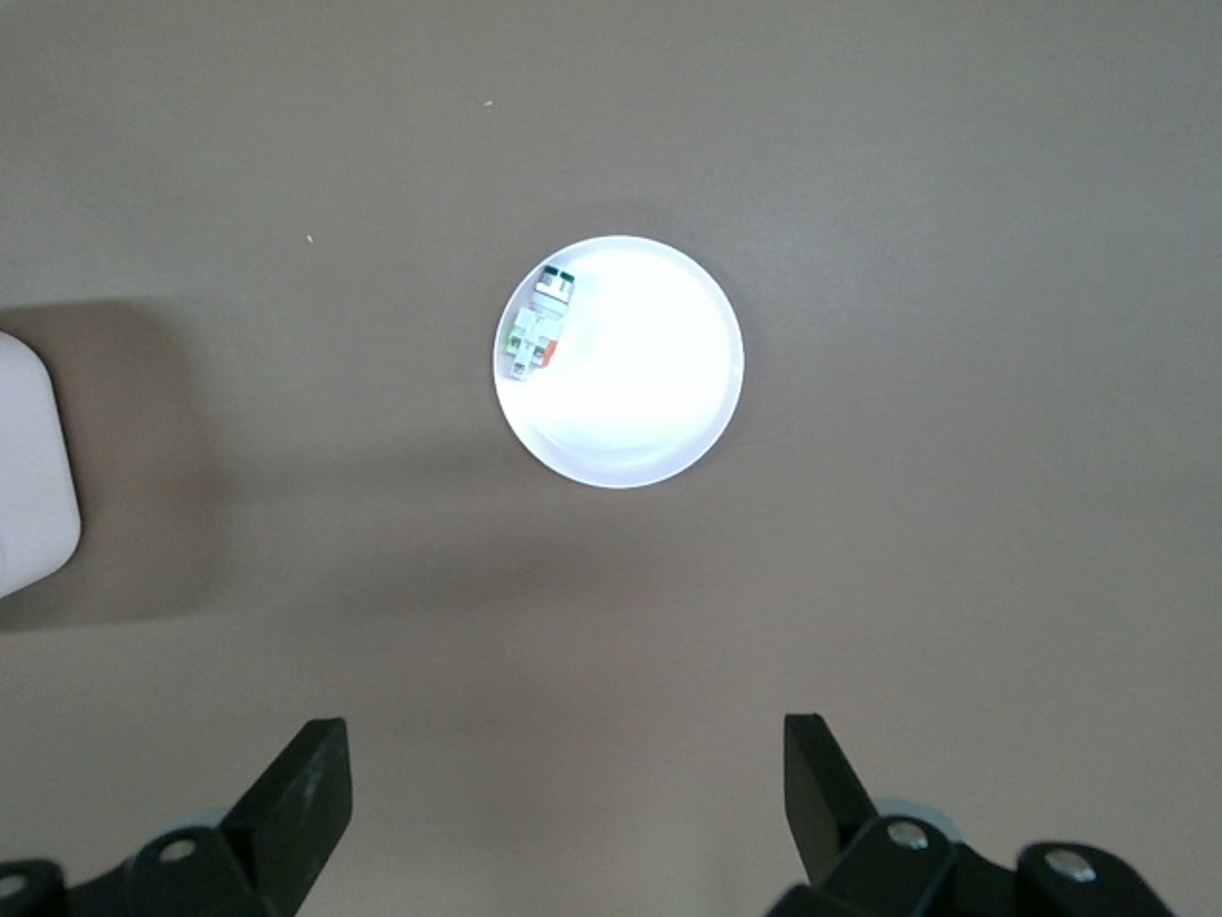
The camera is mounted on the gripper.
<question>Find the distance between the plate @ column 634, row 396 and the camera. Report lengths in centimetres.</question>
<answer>Approximately 56.4 cm.</answer>
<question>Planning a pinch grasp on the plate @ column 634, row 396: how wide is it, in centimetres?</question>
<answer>Somewhere near 18.4 cm.</answer>
